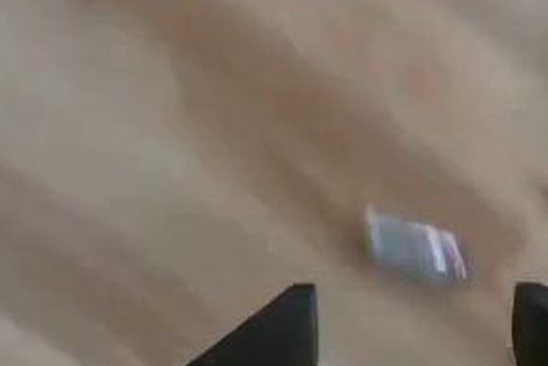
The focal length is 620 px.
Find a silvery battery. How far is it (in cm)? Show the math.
Pixel: (415, 248)
Opposite edges: (368, 235), (465, 263)
Size in the image = sqrt((465 - 368)^2 + (263 - 235)^2) = 101 px
Physical size ≈ 4.5 cm
Depth = focal length * physical size / size in the image = 620 * 4.5 / 101 = 27.6 cm
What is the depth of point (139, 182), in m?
0.256
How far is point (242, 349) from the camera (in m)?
0.077
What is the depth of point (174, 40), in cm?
25.6
